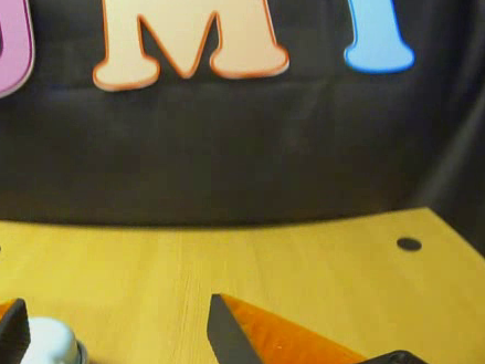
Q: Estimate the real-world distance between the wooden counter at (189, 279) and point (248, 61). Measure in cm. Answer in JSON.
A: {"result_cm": 43.8}
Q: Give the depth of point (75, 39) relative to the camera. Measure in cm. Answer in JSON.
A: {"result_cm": 51.9}
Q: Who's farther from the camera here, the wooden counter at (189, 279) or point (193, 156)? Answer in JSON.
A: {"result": "point (193, 156)"}
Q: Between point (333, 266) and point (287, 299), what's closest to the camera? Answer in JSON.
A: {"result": "point (287, 299)"}
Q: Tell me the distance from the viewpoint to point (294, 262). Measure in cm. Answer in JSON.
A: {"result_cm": 59.5}
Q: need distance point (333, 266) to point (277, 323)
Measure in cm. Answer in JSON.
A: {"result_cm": 48.7}
